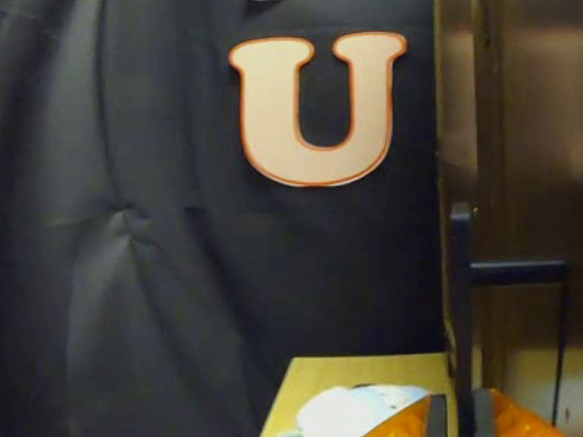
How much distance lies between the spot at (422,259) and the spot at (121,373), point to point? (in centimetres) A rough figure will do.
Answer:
~63 centimetres
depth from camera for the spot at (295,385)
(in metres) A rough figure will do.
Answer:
Close to 0.72 metres.
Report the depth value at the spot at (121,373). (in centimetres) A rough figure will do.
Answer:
80 centimetres or so.
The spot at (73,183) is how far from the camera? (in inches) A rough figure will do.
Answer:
Its depth is about 31 inches.
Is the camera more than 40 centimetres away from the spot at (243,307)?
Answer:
Yes.
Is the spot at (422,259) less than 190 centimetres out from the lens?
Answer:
Yes.
